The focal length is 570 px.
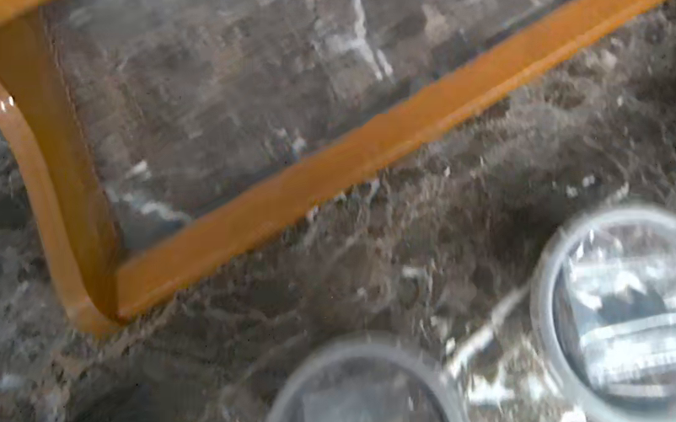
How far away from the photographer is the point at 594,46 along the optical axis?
0.261 meters

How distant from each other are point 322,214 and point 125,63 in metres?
0.131

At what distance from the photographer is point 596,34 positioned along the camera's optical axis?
242 millimetres

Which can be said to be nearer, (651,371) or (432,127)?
(651,371)

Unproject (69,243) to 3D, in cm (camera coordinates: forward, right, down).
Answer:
(25.5, -10.5, 0.9)

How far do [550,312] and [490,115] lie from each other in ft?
0.357

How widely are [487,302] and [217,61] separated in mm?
175

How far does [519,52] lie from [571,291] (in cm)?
10.8

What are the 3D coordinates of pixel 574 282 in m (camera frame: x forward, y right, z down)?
(0.192, 0.082, 0.023)

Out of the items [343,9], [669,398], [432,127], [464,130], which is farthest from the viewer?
[343,9]

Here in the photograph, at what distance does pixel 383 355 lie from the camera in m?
0.199

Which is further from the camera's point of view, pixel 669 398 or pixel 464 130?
pixel 464 130

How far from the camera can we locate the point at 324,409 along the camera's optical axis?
0.660 ft

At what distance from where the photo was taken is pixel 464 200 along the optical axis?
264 millimetres

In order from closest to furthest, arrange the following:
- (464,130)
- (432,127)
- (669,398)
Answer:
1. (669,398)
2. (432,127)
3. (464,130)

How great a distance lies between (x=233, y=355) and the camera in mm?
276

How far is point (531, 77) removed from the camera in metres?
0.247

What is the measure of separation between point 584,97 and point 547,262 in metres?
0.107

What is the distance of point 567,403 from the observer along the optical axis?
244 millimetres

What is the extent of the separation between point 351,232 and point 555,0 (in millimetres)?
151

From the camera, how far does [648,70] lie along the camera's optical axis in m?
0.254

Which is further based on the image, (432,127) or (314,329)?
(314,329)

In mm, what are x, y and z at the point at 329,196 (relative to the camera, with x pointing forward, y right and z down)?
(257, -2, -7)
